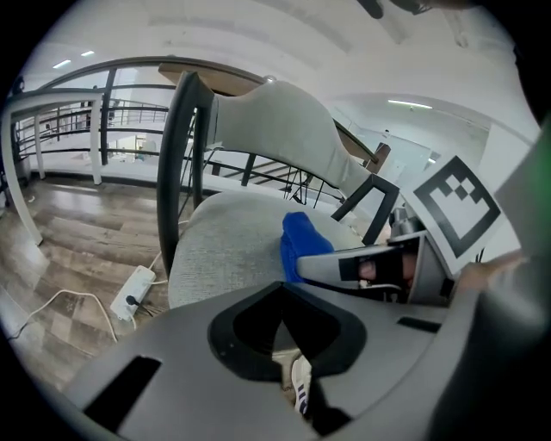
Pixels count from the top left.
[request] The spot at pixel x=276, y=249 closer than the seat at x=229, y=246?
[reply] No
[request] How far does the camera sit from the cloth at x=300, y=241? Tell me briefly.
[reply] Around 15 cm.
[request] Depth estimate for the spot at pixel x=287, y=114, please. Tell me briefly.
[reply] About 34 cm.
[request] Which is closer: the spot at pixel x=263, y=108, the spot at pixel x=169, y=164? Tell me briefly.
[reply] The spot at pixel x=169, y=164 is the nearer one.
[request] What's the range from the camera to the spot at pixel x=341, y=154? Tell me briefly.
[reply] Its depth is about 40 cm.
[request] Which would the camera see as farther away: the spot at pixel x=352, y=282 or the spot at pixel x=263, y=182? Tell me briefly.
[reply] I think the spot at pixel x=263, y=182.
